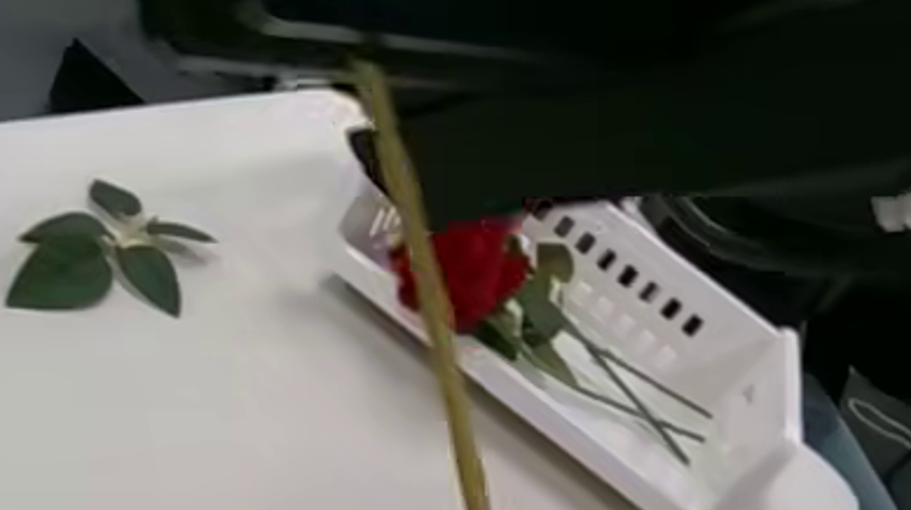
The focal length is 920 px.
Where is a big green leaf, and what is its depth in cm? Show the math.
Pixel: (57, 270)
Endpoints: (19, 273), (111, 273)
Size in the image = 111 - 19 = 92 px
Real size ~ 5.2 cm
Depth = focal length * real size / size in the image = 920 * 5.2 / 92 = 52.0 cm
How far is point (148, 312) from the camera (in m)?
0.54
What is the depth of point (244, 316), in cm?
59.0
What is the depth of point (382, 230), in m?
0.75
